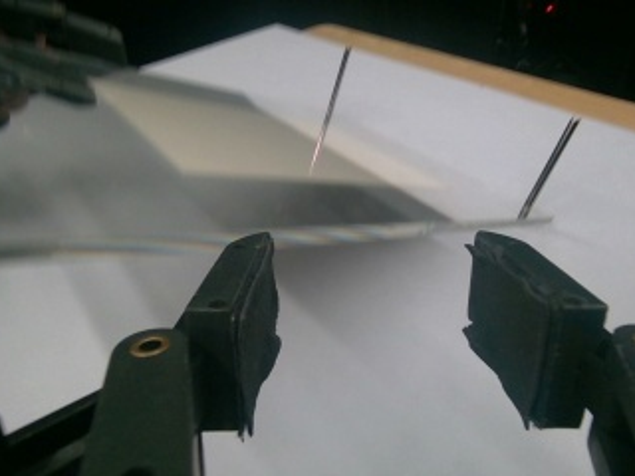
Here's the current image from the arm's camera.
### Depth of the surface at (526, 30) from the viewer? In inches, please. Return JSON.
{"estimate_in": 66.9}

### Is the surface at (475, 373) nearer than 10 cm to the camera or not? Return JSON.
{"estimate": false}

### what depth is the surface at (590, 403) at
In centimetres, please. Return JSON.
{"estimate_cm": 6.5}

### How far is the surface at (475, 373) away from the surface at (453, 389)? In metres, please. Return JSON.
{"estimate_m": 0.015}

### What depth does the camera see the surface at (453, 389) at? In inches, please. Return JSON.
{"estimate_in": 8.3}

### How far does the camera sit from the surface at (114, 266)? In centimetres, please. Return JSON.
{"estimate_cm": 30.5}

